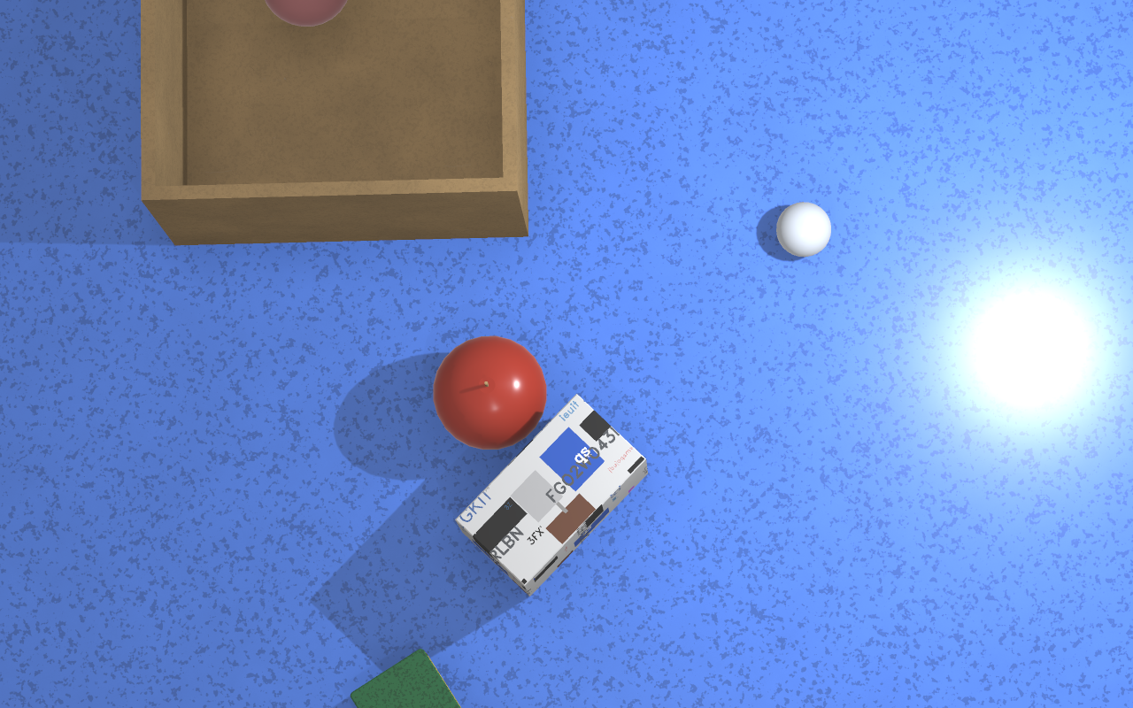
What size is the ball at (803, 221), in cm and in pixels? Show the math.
True size: about 3.9 cm
Edges: (803, 202), (803, 256)
Size in pixels = 256 - 202 = 54 px
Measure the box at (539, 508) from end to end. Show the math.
True size: about 12.5 cm
Edges: (491, 559), (614, 430)
Size in pixels = sqrt((614 - 491)^2 + (559 - 430)^2) = 178 px
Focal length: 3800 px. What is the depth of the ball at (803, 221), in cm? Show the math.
Distance = focal length * true size / size in pixels = 3800 * 3.9 / 54 = 274.4 cm
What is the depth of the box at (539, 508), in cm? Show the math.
Distance = focal length * true size / size in pixels = 3800 * 12.5 / 178 = 266.9 cm
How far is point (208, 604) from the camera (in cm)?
275.0
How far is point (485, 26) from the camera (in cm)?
280.6
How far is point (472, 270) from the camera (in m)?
2.781
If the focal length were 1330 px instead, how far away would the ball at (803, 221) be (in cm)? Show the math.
Distance = focal length * true size / size in pixels = 1330 * 3.9 / 54 = 96.1 cm
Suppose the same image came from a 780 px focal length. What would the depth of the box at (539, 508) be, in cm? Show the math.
Distance = focal length * true size / size in pixels = 780 * 12.5 / 178 = 54.8 cm
